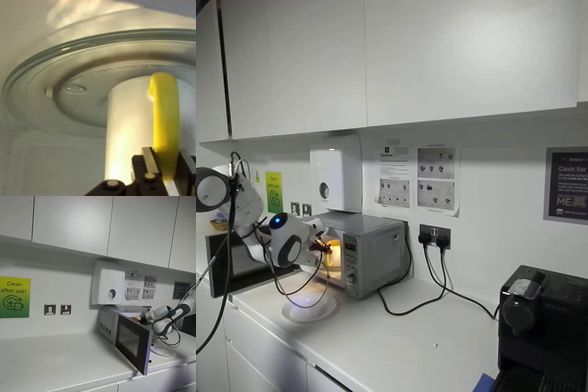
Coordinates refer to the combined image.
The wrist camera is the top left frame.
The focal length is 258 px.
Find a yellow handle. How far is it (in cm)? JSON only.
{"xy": [165, 118], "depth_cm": 16.0}
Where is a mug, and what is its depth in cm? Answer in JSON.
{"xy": [128, 130], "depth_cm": 18.9}
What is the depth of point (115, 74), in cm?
21.3
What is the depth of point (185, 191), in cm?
14.5
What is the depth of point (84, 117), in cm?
30.6
